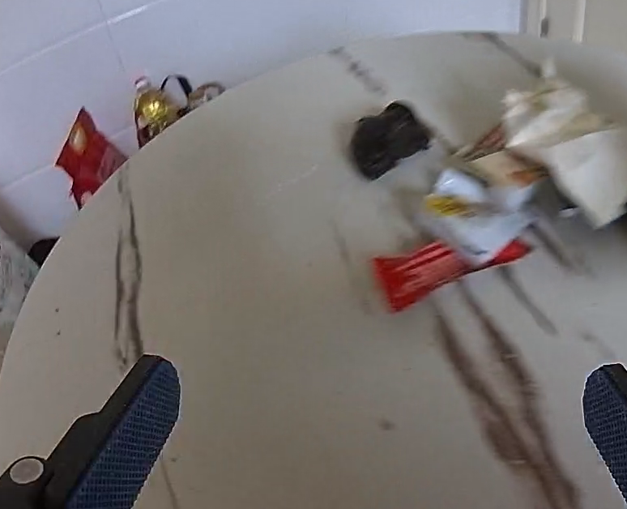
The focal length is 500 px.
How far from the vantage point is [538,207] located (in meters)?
0.284

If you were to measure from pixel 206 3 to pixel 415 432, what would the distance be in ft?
3.773

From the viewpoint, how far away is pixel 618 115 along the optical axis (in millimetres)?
327

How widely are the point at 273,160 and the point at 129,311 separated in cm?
14.9

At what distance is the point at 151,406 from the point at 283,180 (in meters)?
0.261

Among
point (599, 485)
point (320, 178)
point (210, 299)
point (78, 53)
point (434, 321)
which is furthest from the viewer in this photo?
point (78, 53)

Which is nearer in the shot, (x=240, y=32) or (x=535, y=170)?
(x=535, y=170)

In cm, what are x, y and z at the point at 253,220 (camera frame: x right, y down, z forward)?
(-3.9, -2.2, 32.8)

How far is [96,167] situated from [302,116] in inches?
35.48

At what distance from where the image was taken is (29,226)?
1317mm

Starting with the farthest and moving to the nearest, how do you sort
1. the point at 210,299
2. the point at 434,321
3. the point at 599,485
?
the point at 210,299
the point at 434,321
the point at 599,485

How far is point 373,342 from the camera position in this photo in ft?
0.820

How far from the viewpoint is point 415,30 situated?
1335mm

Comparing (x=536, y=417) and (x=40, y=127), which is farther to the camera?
(x=40, y=127)

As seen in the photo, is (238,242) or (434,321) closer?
(434,321)

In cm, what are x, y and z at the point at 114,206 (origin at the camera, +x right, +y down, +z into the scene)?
(-15.4, -3.5, 37.3)

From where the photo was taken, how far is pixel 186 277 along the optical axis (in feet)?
1.001

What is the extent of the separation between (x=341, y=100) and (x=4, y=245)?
1036 mm

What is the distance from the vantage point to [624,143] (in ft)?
0.764

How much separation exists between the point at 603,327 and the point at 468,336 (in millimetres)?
70

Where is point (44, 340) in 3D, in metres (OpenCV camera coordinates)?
(-0.176, 0.058, 0.298)

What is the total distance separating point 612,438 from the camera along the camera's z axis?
0.091 metres

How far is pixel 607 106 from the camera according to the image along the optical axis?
336 millimetres
